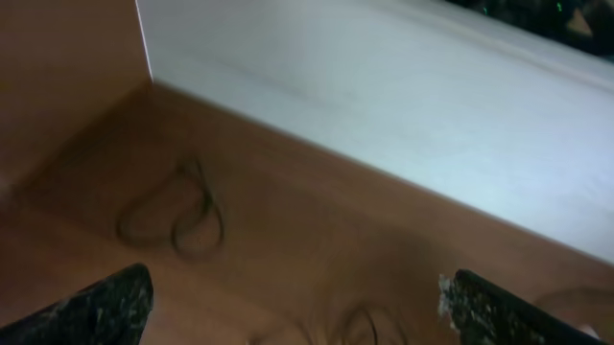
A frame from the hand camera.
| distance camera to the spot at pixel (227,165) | 71 centimetres. |
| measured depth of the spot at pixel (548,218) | 74 centimetres. |
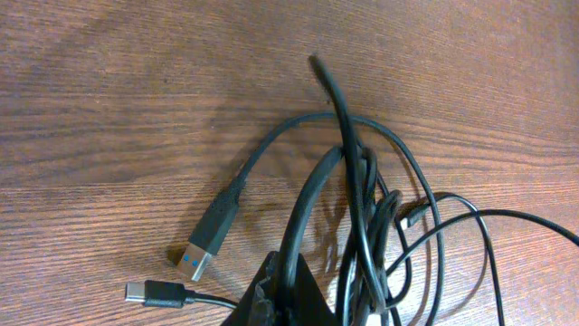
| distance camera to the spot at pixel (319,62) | 18 centimetres. |
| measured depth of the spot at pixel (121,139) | 13 centimetres. |
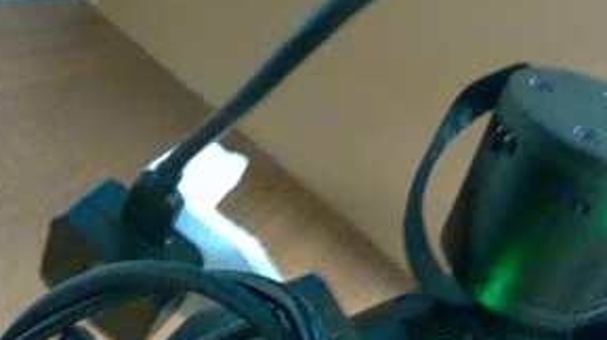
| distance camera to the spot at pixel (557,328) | 20 centimetres. |
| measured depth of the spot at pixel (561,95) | 19 centimetres. |
